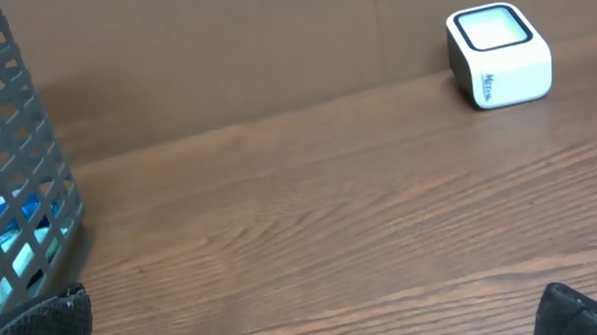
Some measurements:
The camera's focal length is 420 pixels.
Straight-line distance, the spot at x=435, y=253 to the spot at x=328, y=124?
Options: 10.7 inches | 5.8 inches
10.7 inches

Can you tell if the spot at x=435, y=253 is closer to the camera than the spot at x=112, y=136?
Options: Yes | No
Yes

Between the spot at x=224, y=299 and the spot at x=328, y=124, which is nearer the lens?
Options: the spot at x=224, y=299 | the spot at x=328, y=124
the spot at x=224, y=299

